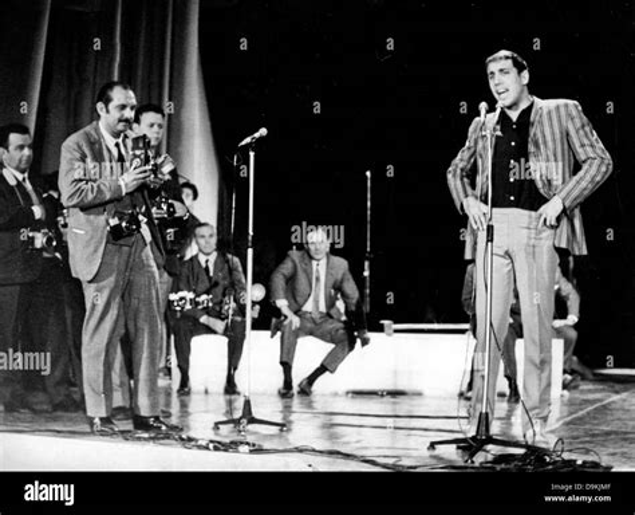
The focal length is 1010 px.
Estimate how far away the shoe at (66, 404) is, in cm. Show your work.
Edges: (52, 404), (81, 404)
Real size parallel to the image plane ~ 15.2 cm
Size in the image = 81 - 52 = 29 px
Depth = focal length * real size / size in the image = 1010 * 15.2 / 29 = 529.4 cm
